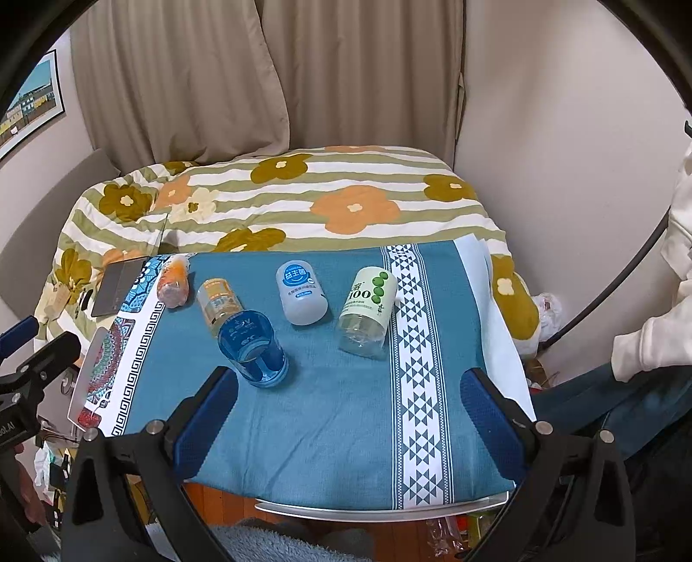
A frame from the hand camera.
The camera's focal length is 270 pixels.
Q1. Work out how far the orange-labelled bottle near (219, 305) is from the camera's viewpoint.
A1. Maybe 331 mm.

Q2. Do you think the spot at (382, 78) or the spot at (363, 477) is closer to the camera?
A2. The nearer one is the spot at (363, 477).

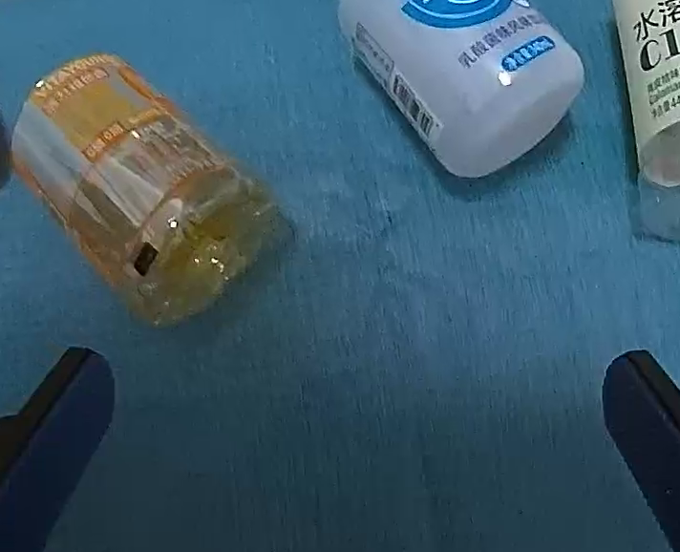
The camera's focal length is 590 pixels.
Q3. Work out how far the spot at (208, 383) is from the camera's viewpoint.
A3. Maybe 201 mm.

Q4. Do you think the spot at (538, 161) or the spot at (572, 446) is closer to the camera?
A4. The nearer one is the spot at (572, 446).

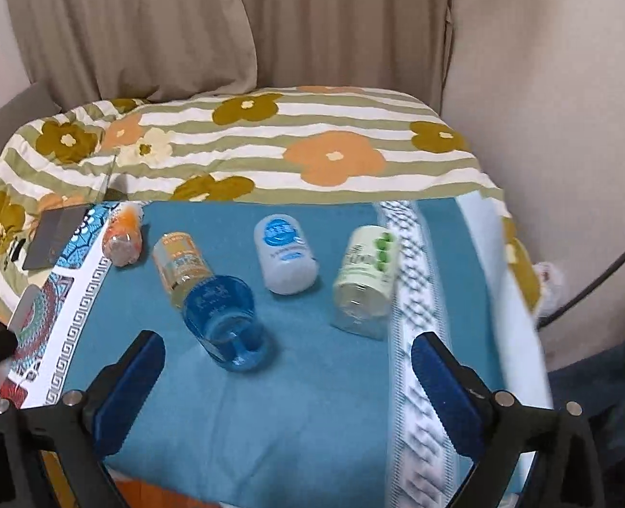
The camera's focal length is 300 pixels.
Q5. Work out how far the spot at (116, 467) is from the camera's viewpoint.
A5. Maybe 198 mm.

Q6. Do you think the spot at (108, 431) or the blue cup near (225, 322) is closer to the camera?
A6. The nearer one is the spot at (108, 431).

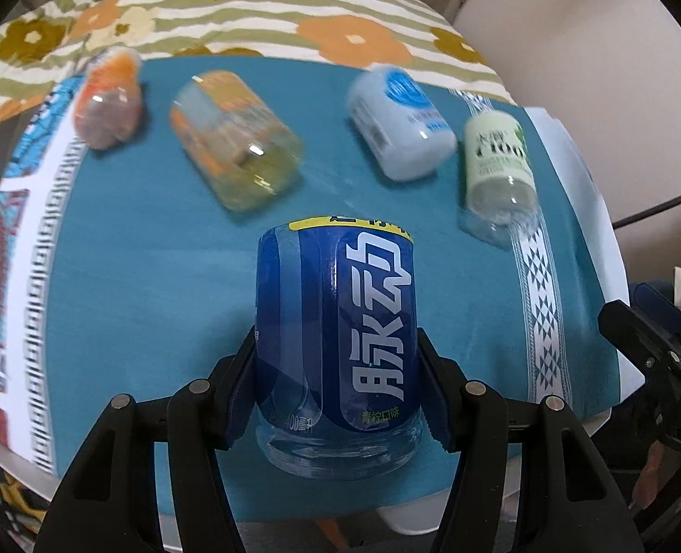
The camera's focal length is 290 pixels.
Q7. Work out how far the blue-labelled cup near (337, 341) is from the camera's viewpoint.
A7. Maybe 79 mm.

Q8. Do you think the spot at (533, 165) or the spot at (233, 487) is closer to the camera?
A8. The nearer one is the spot at (233, 487).

